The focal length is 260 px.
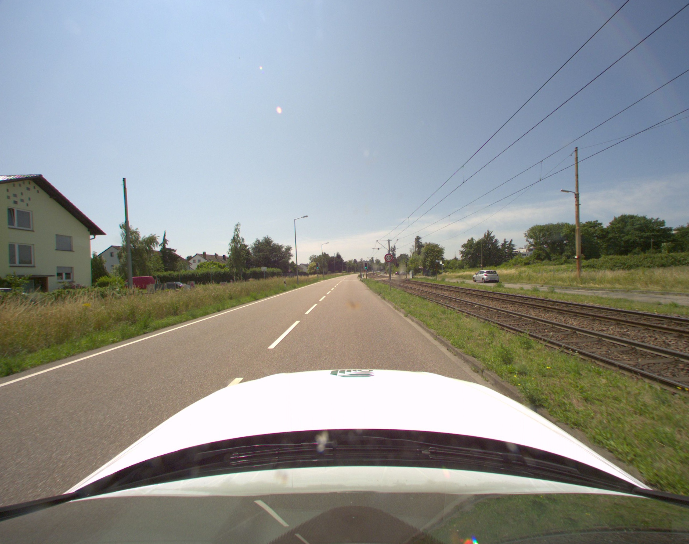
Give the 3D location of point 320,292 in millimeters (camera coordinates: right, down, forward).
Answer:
(-1816, 1518, 19577)

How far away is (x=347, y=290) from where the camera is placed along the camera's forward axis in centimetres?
2092

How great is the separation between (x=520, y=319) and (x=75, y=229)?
34.6 m

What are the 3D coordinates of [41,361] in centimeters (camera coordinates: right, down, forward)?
(-563, 163, 492)

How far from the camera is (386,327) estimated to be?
6853 millimetres

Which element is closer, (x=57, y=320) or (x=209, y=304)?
(x=57, y=320)

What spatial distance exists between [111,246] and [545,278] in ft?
259

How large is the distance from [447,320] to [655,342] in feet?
13.9

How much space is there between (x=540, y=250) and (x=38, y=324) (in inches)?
3914

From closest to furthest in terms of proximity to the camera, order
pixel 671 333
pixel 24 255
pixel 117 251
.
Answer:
pixel 671 333, pixel 24 255, pixel 117 251

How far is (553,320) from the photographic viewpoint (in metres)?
7.76

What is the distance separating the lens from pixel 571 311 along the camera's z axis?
31.0 feet

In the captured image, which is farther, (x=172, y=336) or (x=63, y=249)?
(x=63, y=249)

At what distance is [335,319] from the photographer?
817 cm

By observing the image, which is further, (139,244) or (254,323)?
(139,244)

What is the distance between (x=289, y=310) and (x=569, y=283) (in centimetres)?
2291

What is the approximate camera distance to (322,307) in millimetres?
10988

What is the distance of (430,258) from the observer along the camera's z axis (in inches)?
2361

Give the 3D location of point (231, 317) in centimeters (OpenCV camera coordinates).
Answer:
(-402, 159, 936)

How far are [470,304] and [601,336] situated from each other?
6219 mm

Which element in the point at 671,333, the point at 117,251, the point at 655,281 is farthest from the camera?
the point at 117,251

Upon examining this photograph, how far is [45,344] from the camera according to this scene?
6.02 meters

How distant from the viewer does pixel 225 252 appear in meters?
48.8
